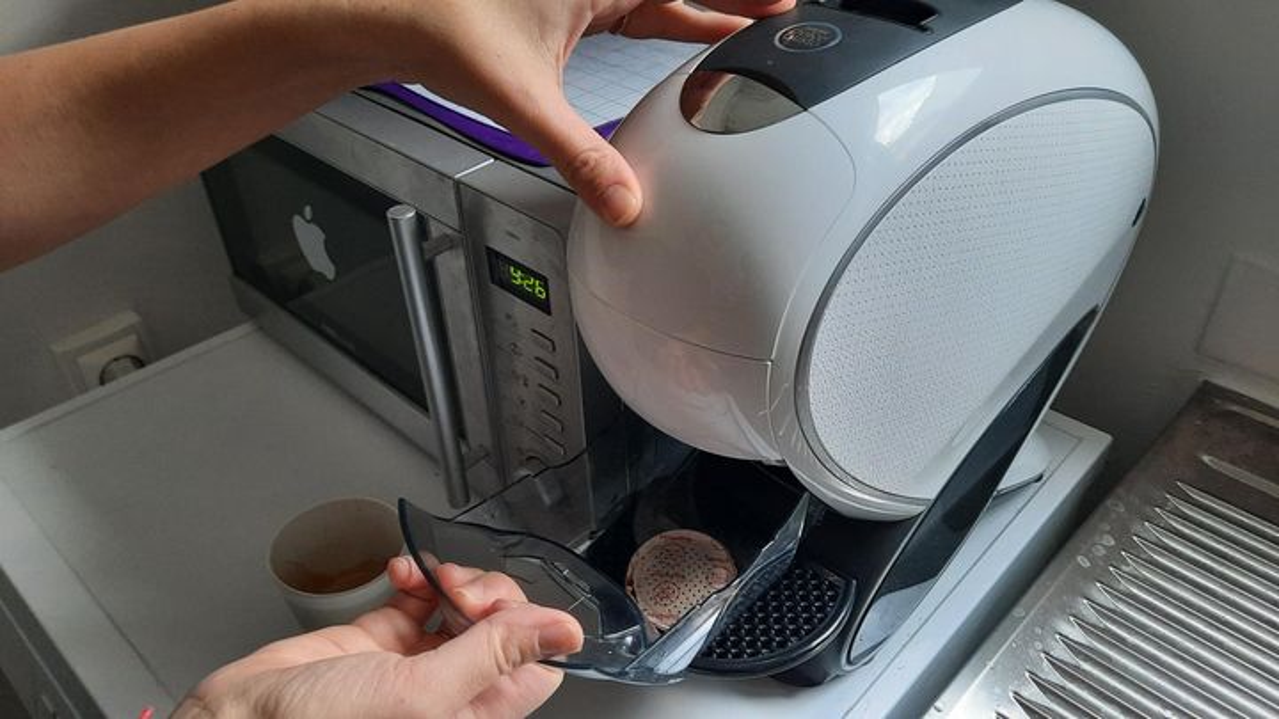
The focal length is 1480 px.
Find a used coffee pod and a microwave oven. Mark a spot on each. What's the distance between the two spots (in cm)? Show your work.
Used coffee pod: pixel (677, 574), depth: about 74.3 cm
Microwave oven: pixel (434, 302), depth: about 80.6 cm
Offset across the image: about 19.0 cm
Depth offset = 80.6 - 74.3 = 6.3 cm
Straight-line distance = sqrt(offset across the image^2 + depth offset^2) = sqrt(19.0^2 + 6.3^2) = 20.0 cm
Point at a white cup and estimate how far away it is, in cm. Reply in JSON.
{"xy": [336, 560], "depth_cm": 82.4}
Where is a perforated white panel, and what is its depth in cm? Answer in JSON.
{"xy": [967, 284], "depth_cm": 63.6}
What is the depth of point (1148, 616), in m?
0.783
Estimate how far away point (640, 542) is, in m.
0.762
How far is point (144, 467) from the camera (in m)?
0.933
